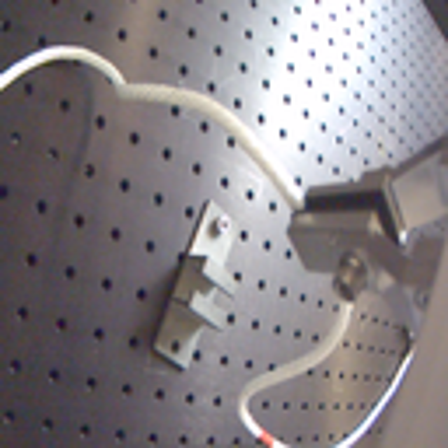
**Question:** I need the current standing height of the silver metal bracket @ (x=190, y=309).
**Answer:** 2.9cm

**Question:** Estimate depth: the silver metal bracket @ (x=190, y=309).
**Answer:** 23.5cm

